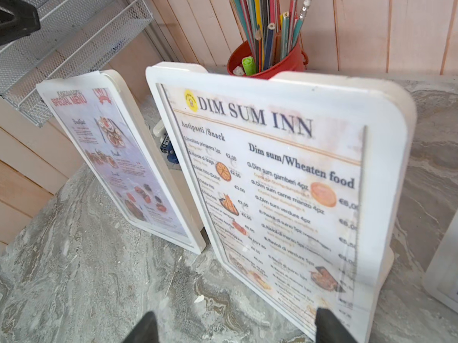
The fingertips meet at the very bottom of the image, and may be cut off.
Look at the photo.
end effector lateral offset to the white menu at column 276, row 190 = Right 20 millimeters
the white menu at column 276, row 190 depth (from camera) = 149 millimeters
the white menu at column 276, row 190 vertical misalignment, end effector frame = Up 15 millimeters
